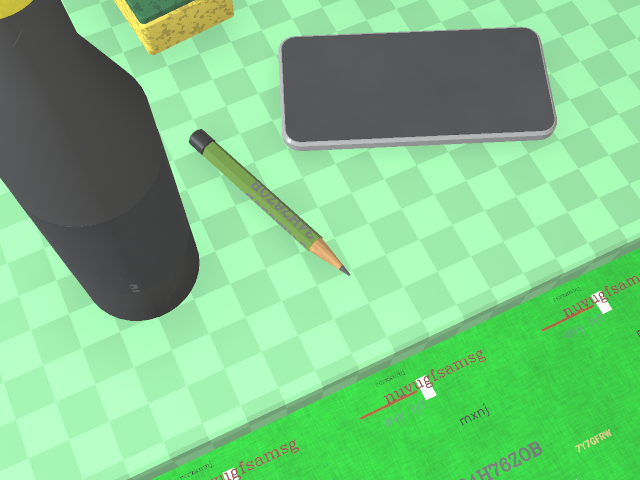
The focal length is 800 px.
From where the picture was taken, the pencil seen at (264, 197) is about 421 mm away.
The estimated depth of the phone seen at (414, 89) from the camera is 451 mm.
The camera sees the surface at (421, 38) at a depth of 465 mm.
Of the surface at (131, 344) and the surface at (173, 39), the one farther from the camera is the surface at (173, 39).
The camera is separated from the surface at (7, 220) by 425 mm.
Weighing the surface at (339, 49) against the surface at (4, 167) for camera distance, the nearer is the surface at (4, 167).
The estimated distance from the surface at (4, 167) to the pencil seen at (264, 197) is 167 mm.
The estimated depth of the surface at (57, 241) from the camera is 318 mm.
